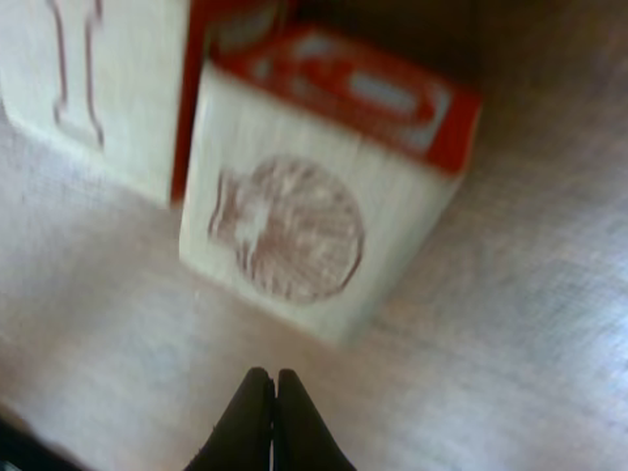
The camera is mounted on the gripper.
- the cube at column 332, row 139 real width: 1.1 inches
